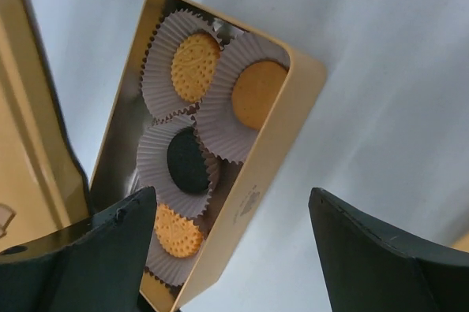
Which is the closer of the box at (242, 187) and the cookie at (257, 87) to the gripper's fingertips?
box
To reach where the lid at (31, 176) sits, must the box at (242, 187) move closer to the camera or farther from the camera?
closer
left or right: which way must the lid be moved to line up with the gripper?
right
